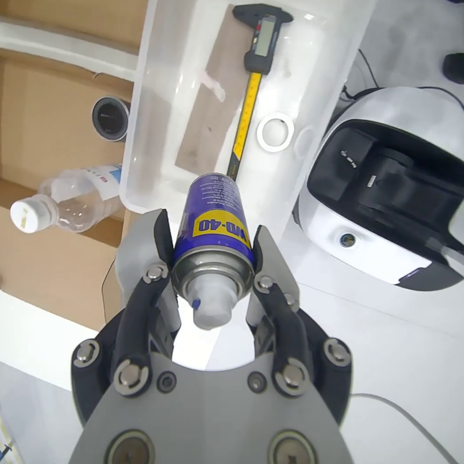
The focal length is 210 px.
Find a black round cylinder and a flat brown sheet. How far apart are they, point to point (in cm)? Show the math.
Black round cylinder: pixel (110, 118), depth ≈ 25.3 cm
Flat brown sheet: pixel (203, 121), depth ≈ 30.0 cm
Offset in the image plane ≈ 11.1 cm
Depth offset = 30.0 − 25.3 = 4.7 cm
Total distance = √(offset in the image plane² + depth offset²) = √(11.1² + 4.7²) = 12.1 cm
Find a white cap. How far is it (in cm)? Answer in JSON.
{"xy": [32, 215], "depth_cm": 17.4}
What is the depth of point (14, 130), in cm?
33.2
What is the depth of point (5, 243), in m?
0.36
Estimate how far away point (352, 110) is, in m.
0.67
